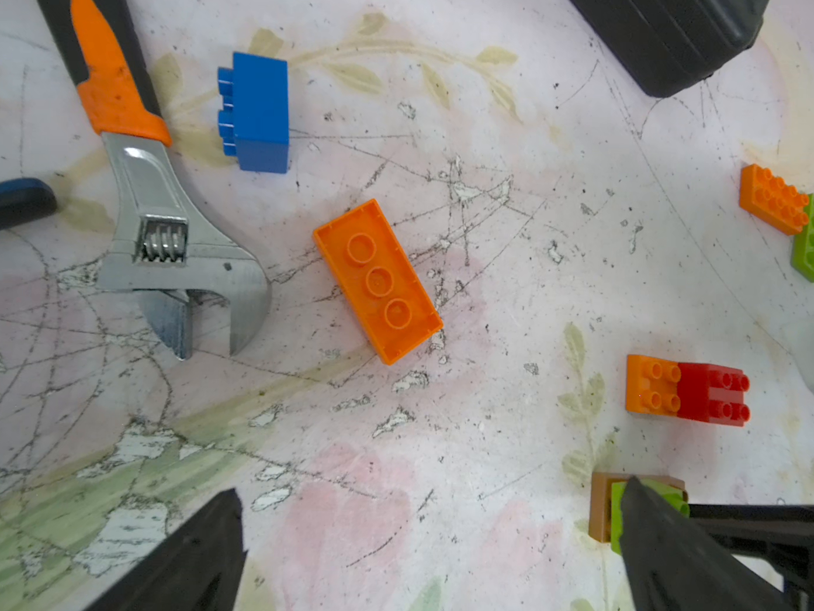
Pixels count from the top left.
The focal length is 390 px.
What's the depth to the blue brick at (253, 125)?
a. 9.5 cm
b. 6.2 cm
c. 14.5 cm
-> c
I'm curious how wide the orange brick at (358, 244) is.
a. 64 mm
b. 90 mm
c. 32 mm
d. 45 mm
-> c
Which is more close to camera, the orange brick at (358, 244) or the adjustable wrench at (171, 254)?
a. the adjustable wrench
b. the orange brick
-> a
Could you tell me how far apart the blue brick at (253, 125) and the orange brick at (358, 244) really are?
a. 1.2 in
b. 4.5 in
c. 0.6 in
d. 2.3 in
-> d
